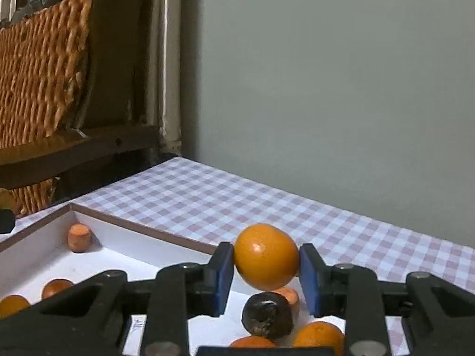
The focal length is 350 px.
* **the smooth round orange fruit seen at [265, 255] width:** 28 millimeters
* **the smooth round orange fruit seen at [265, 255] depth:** 133 millimeters
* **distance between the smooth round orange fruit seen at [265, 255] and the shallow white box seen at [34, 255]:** 312 millimeters
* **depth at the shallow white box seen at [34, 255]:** 307 millimeters
